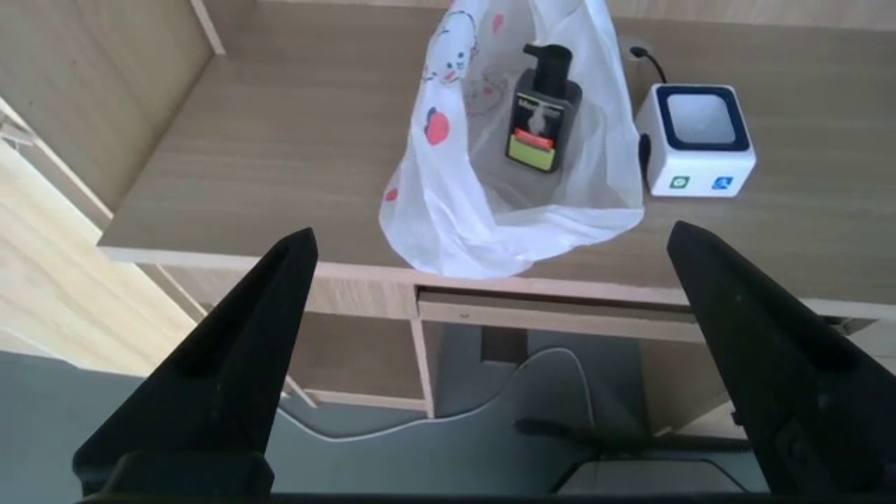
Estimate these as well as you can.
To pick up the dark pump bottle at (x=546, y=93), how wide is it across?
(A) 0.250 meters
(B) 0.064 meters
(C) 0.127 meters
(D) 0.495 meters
B
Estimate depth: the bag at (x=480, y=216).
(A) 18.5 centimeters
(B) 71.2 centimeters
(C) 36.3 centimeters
C
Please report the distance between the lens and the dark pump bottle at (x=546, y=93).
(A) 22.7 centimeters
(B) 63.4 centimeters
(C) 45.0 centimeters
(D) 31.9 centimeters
C
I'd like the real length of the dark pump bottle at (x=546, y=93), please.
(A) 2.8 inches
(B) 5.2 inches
B
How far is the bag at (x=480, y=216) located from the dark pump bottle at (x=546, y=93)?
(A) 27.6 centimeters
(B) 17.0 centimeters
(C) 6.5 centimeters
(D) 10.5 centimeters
B
